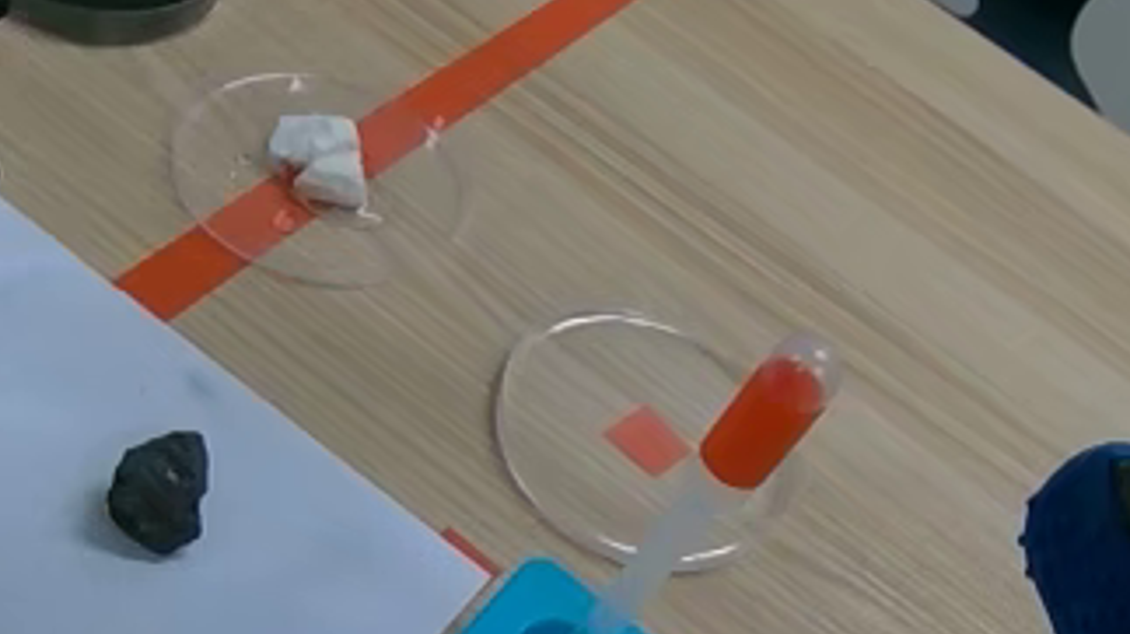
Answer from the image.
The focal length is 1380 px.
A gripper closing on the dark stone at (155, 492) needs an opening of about 21 millimetres.
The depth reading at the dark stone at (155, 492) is 324 millimetres.
